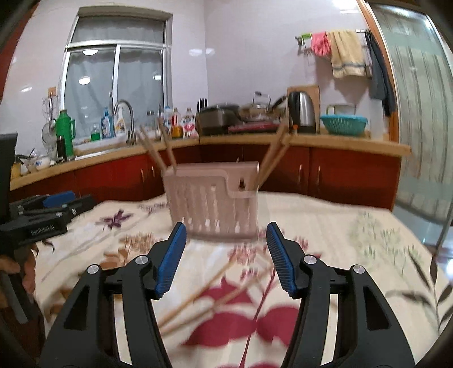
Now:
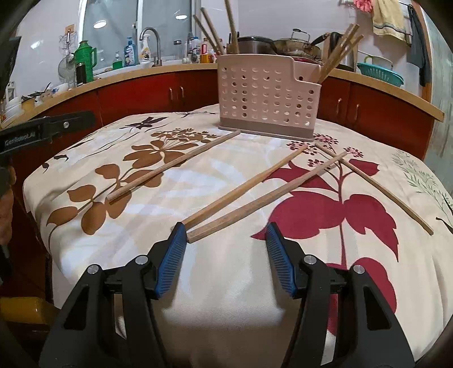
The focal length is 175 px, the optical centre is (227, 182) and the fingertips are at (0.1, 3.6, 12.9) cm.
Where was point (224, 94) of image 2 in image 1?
[172, 207]
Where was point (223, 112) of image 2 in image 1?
[174, 221]
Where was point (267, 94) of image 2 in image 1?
[207, 207]
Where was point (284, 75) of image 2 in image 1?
[219, 190]
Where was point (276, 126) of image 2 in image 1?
[219, 234]
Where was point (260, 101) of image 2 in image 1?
[202, 214]
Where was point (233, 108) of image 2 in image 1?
[181, 219]
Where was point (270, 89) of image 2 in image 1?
[208, 203]
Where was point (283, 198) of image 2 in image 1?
[205, 318]
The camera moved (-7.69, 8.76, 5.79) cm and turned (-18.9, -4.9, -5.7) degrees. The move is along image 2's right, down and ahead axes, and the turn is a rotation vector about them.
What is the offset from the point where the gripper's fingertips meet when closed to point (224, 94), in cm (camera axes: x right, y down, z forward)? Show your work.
Same point in image 1: (172, 207)
Lens distortion: too large to triangulate
Depth ≈ 29.1 cm
Right of the camera ≈ -0.6 cm
Down from the camera ≈ -15.9 cm
Offset = (right, down, depth) − fingertips = (-0.6, -15.9, 29.1) − (0.1, 3.6, 12.9) = (-0.7, -19.5, 16.2) cm
Would the fingertips close on that exact spot? no
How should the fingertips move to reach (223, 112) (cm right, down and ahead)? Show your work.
Same point in image 1: (174, 221)
Lens distortion: too large to triangulate
Depth ≈ 31.3 cm
Right of the camera ≈ -0.7 cm
Down from the camera ≈ -13.2 cm
Offset = (right, down, depth) − fingertips = (-0.7, -13.2, 31.3) − (0.1, 3.6, 12.9) = (-0.8, -16.8, 18.4) cm
Would the fingertips close on that exact spot? no
